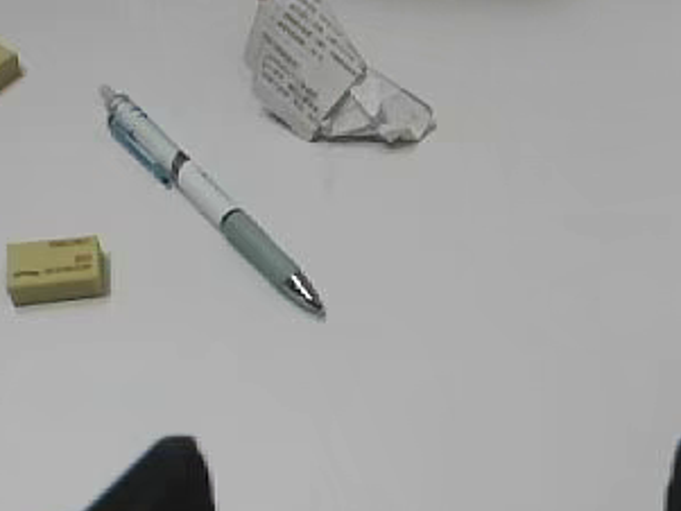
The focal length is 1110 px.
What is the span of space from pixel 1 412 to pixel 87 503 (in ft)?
0.155

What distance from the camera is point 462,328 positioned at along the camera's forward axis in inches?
15.92

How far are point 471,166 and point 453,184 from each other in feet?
0.042

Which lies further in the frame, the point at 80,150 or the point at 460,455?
the point at 80,150

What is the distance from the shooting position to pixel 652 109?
1.557ft

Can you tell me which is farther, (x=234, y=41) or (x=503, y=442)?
(x=234, y=41)

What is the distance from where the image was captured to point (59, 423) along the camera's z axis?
15.14 inches

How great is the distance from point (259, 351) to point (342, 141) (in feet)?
0.357

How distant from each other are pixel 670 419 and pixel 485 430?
0.216 ft

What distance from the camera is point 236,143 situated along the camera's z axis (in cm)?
46.5

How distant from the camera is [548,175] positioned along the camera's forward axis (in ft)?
1.482

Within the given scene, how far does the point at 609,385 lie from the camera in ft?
1.271

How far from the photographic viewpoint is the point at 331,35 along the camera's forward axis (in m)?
0.456

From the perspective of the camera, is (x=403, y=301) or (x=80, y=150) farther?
(x=80, y=150)

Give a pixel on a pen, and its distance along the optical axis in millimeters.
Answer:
(211, 200), 436 millimeters

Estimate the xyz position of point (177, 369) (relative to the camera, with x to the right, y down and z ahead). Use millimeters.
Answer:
(-57, 40, 397)

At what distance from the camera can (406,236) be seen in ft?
1.419

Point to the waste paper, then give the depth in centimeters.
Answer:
(322, 75), 45.6 centimeters

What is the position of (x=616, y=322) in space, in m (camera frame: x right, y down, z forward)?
(0.103, 0.025, 0.405)
